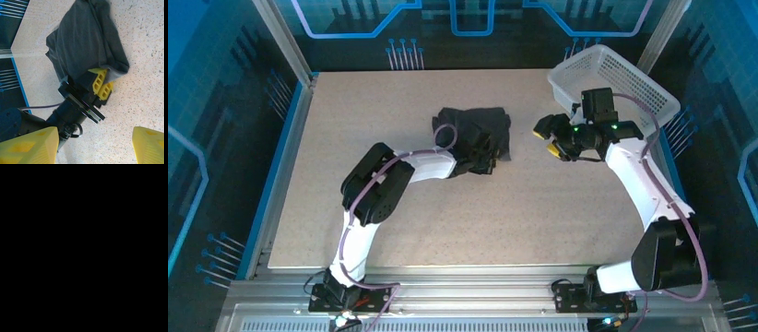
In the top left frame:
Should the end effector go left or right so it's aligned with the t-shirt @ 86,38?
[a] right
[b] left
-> b
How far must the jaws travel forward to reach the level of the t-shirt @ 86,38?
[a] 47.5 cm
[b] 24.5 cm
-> b
